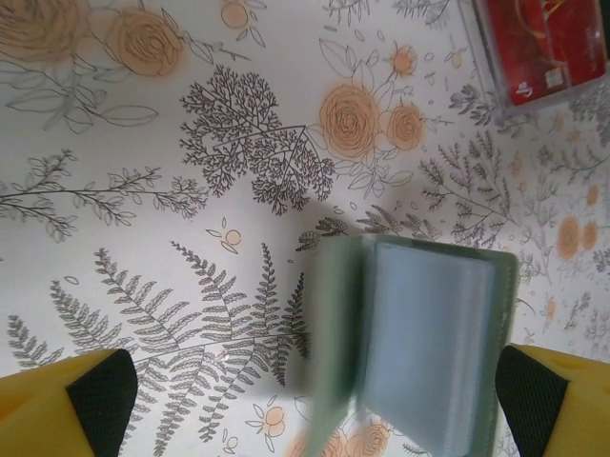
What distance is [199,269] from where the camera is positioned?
171 mm

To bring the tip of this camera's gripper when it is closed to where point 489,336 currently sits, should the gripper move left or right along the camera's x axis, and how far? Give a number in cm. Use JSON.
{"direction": "right", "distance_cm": 7.4}

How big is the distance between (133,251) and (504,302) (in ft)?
0.518

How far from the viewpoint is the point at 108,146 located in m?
0.148

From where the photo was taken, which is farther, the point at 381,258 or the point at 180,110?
the point at 381,258

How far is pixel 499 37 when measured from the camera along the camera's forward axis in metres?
0.247

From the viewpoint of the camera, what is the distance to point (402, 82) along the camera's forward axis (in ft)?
0.728

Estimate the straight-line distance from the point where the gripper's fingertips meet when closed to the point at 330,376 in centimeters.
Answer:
12.4

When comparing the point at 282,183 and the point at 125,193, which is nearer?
the point at 125,193

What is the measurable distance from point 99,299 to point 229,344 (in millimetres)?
62

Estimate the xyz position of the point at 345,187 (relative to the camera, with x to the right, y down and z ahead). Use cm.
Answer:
(2.1, -2.3, 20.8)

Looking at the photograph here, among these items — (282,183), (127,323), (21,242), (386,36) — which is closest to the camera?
(21,242)

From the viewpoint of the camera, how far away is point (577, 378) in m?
0.070

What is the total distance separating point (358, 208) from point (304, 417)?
0.401 feet

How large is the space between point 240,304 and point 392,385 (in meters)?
0.087

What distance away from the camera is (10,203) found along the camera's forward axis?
13.4cm

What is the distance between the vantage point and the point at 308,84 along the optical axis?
191 mm

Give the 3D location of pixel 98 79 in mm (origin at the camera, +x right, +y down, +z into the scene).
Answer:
(-82, -59, 144)

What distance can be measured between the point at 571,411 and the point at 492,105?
246 mm

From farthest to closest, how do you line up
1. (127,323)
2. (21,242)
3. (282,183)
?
(282,183)
(127,323)
(21,242)

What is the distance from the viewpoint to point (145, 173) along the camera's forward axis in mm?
156

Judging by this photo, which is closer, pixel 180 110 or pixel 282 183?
pixel 180 110

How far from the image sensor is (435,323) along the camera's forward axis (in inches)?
6.60

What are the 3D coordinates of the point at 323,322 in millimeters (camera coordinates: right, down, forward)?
(8, 51, 204)

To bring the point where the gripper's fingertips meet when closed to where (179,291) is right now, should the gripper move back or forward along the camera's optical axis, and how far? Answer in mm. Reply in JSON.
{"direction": "forward", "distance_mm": 74}

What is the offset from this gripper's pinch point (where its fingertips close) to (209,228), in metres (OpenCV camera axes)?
(-0.048, -0.034, 0.078)

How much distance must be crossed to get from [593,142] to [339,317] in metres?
0.313
